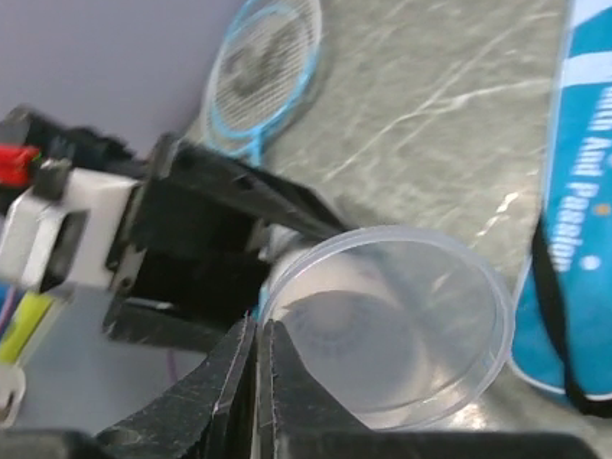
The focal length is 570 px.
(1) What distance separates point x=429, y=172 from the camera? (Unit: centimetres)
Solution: Approx. 55.7 cm.
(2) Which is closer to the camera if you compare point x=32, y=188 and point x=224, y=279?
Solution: Point x=32, y=188.
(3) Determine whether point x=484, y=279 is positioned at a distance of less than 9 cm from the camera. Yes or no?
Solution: No.
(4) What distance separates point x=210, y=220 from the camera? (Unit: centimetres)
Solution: Approx. 31.5 cm.
